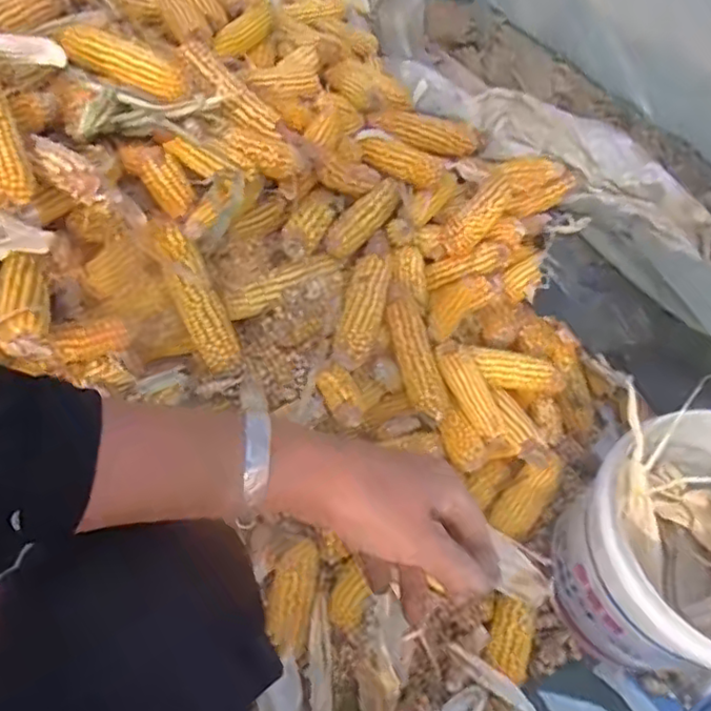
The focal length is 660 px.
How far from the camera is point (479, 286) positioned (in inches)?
36.15

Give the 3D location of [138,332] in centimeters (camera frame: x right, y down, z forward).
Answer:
(-25.4, -2.6, 77.2)

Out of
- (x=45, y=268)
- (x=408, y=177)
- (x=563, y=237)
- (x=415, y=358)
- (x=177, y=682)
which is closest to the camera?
(x=177, y=682)

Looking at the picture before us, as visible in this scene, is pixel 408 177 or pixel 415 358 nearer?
pixel 415 358

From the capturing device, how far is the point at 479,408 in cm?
86.1

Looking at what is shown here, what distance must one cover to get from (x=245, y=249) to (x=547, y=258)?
1.521 ft

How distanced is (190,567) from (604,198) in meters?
0.95

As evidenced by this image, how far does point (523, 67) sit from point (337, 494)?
137.5 cm

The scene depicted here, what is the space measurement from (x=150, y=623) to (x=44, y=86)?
1.970ft

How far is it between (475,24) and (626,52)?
34.3 centimetres

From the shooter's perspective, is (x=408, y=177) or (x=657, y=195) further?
(x=657, y=195)

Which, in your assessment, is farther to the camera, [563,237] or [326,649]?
[563,237]

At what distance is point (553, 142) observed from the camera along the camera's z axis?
1142 millimetres

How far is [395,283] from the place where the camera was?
2.852ft

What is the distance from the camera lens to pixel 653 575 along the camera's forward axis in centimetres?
74.6

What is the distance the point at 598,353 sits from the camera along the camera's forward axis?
38.49 inches

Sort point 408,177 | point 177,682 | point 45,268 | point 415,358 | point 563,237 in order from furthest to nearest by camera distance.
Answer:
point 563,237, point 408,177, point 415,358, point 45,268, point 177,682

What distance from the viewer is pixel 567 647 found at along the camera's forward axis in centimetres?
82.7

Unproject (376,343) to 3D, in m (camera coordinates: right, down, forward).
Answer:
(0.027, -0.016, 0.871)

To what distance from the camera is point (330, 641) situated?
0.74 m

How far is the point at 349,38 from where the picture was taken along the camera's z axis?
134.9 centimetres

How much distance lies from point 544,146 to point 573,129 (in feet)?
0.20

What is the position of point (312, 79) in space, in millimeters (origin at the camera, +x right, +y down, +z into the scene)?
(-67, -432, 1033)
